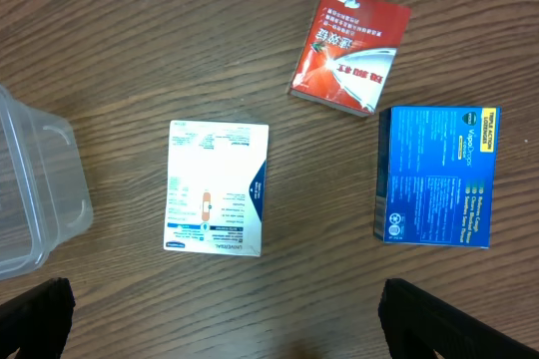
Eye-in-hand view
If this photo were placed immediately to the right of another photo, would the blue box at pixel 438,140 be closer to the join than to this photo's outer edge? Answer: no
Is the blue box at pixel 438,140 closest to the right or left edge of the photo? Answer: right
